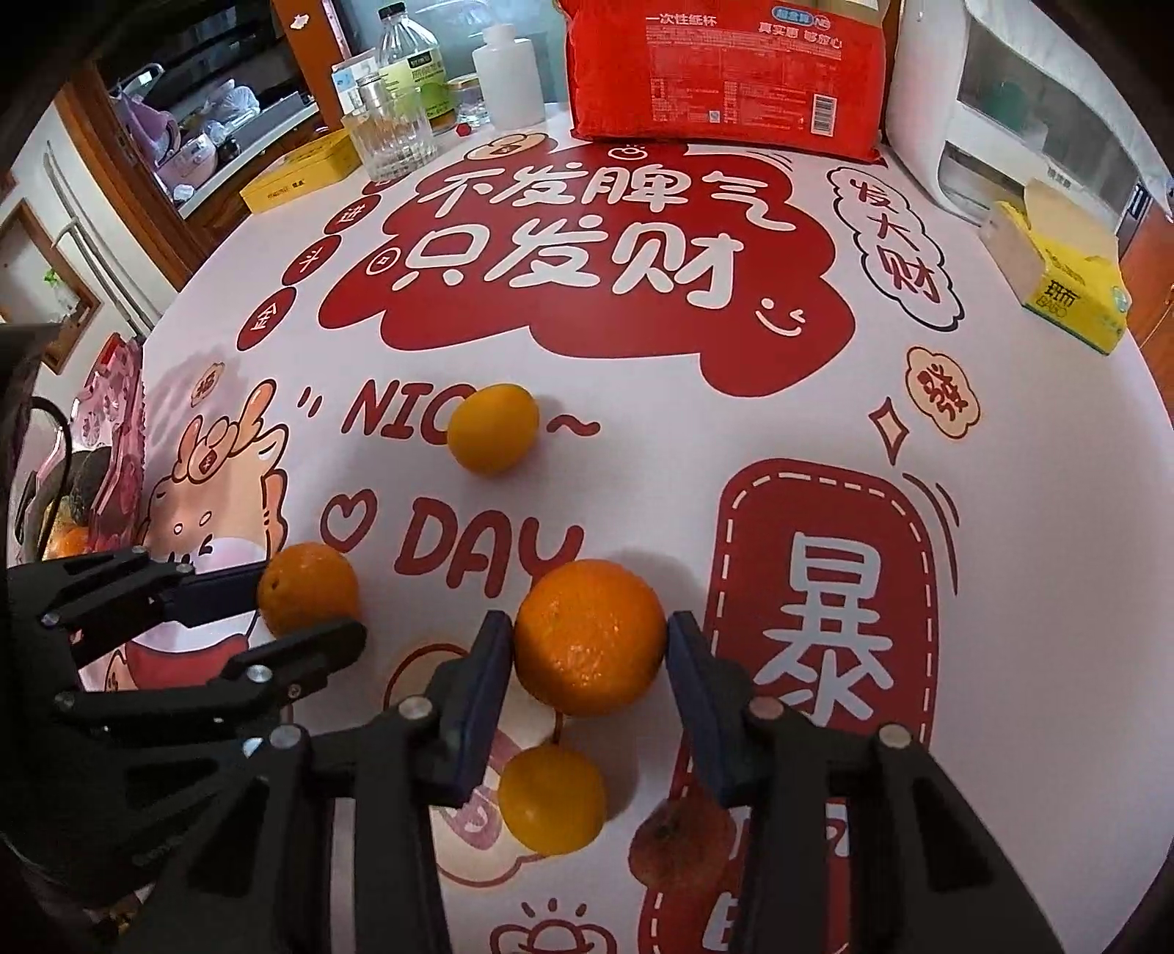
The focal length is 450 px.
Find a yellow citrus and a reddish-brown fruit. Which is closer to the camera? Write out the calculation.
Yellow citrus: at (493, 428), depth ≈ 15.2 cm
Reddish-brown fruit: at (678, 843), depth ≈ 9.5 cm
Compare the depths: 9.5 < 15.2
Answer: reddish-brown fruit
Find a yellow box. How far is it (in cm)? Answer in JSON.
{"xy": [304, 169], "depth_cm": 33.2}
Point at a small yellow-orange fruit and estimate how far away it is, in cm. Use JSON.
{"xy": [551, 795], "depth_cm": 10.2}
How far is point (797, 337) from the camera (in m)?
0.186
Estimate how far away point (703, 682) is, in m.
0.087
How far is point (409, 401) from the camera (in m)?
0.194
